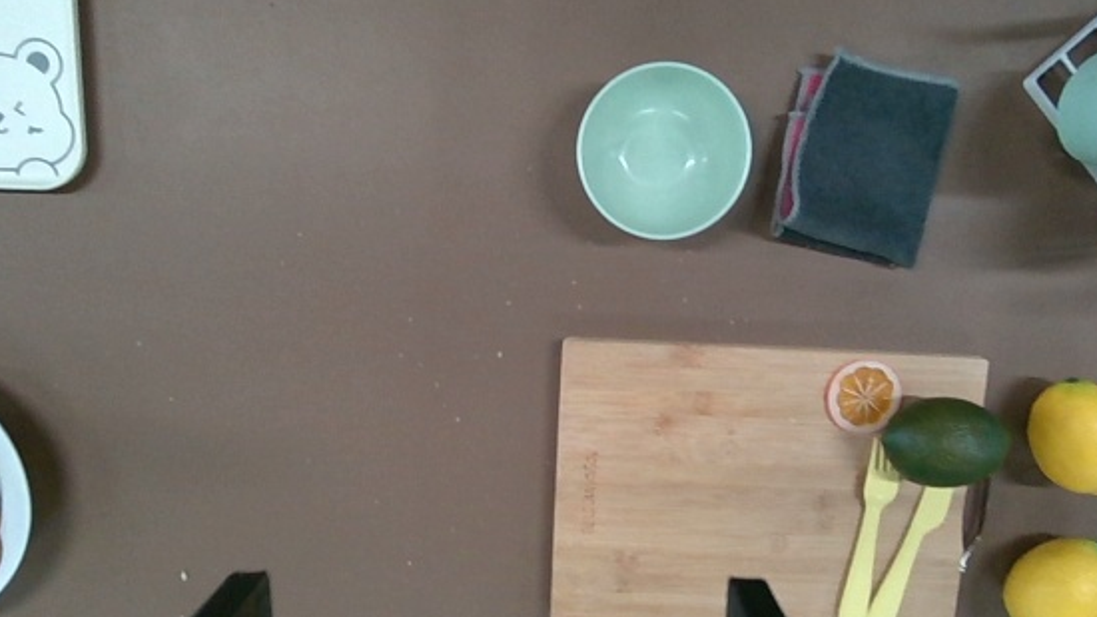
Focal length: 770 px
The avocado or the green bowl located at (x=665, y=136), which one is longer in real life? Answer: the green bowl
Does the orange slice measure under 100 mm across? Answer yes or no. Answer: yes
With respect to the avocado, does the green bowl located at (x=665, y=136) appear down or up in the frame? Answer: up
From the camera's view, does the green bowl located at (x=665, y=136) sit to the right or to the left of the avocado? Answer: left
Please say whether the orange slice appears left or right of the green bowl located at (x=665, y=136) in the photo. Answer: right
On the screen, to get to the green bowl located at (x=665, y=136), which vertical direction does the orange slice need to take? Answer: up
